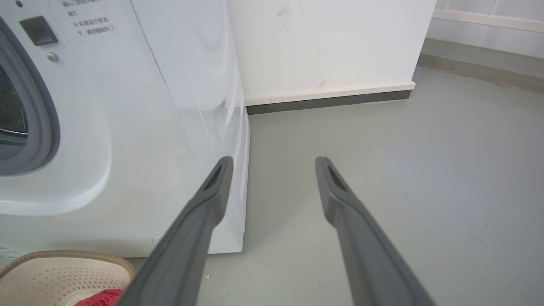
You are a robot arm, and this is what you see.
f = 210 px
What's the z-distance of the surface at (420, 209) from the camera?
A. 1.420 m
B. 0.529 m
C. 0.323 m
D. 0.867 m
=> B. 0.529 m
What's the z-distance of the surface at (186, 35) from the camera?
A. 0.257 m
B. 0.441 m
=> A. 0.257 m
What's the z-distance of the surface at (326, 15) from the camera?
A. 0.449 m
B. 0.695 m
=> B. 0.695 m
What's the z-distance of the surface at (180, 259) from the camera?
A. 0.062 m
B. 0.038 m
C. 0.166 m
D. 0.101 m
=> A. 0.062 m
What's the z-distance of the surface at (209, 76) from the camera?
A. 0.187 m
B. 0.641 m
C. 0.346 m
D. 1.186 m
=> C. 0.346 m
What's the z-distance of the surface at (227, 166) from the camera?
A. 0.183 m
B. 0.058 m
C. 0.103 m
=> C. 0.103 m
